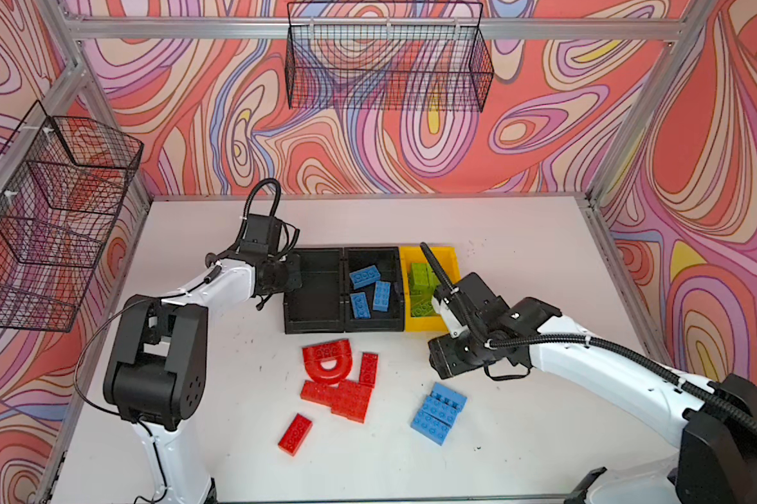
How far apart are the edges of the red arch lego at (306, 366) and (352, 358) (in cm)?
9.2
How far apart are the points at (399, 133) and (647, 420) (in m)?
0.823
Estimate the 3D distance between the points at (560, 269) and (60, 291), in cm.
100.3
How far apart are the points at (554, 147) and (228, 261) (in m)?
0.879
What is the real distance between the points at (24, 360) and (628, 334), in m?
1.162
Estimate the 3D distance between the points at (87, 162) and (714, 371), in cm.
132.1
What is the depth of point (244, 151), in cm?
117.5
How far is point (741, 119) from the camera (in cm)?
81.3
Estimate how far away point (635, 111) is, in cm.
108.2
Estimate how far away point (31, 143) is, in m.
0.781
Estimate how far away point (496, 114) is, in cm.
111.3
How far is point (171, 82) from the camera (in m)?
1.030
